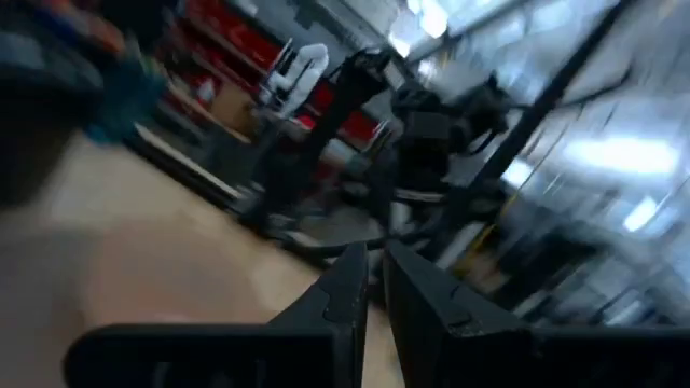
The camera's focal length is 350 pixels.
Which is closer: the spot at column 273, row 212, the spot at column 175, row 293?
the spot at column 175, row 293
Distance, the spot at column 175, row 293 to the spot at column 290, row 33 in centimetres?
382.7 centimeters
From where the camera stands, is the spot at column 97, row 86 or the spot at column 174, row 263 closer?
the spot at column 97, row 86
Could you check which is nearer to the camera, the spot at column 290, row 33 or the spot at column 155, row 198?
the spot at column 155, row 198
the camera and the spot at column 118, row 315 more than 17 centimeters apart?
yes
